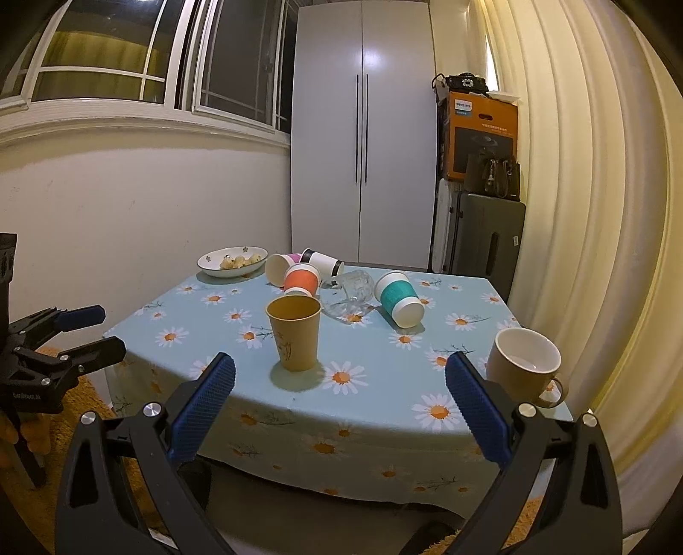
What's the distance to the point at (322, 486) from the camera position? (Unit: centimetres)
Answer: 34.2cm
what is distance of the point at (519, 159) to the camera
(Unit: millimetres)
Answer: 1081mm
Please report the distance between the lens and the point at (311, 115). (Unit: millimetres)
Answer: 1553mm
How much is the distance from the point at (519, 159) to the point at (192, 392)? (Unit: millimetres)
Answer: 1635mm
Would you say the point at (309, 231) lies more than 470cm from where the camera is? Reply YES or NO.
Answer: NO
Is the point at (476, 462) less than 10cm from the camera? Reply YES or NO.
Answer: NO
